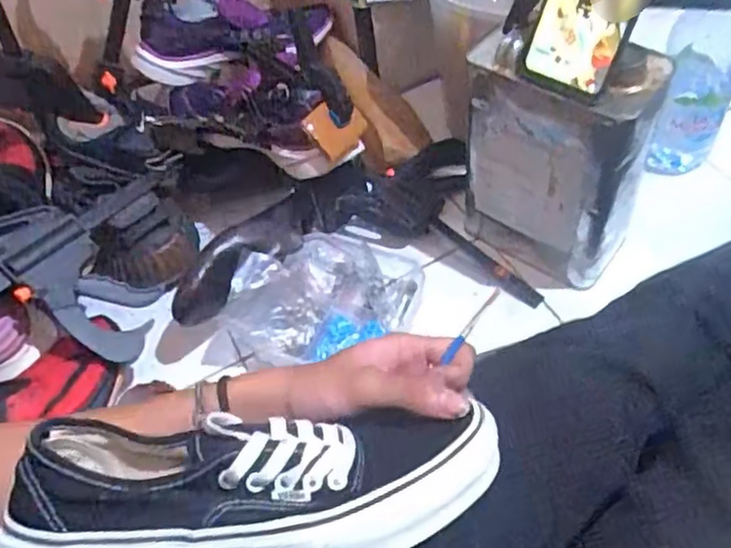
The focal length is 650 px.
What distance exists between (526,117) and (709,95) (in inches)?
10.14

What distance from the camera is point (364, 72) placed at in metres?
0.832

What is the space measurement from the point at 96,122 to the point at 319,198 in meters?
0.269

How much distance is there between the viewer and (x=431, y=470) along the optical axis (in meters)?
0.332

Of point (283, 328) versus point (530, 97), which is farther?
point (283, 328)

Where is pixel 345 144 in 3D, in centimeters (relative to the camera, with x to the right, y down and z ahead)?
(-1.9, -13.0, 64.5)

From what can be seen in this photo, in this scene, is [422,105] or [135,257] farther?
[422,105]

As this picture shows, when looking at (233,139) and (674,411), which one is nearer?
(674,411)

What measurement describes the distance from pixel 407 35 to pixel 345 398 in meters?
0.621

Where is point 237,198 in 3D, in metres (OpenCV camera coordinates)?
(-0.148, -0.090, 0.769)

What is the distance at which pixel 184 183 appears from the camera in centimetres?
74.2

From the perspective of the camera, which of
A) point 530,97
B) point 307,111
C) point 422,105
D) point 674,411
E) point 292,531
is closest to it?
point 292,531

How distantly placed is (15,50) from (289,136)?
0.310 m

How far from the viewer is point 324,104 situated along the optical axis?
2.054 ft

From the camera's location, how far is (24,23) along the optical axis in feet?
2.579

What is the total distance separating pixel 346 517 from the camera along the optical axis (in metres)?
0.323

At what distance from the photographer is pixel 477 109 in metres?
0.607

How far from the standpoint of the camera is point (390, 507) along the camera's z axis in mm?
325

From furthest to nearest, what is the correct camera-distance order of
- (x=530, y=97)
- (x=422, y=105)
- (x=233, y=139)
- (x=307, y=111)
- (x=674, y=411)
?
(x=422, y=105), (x=233, y=139), (x=307, y=111), (x=530, y=97), (x=674, y=411)

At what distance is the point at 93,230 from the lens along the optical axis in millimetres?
656

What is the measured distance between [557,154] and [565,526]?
30.8 cm

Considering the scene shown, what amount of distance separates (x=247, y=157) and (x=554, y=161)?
34.3cm

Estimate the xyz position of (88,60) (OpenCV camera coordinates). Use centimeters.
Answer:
(-36.1, -28.1, 86.3)
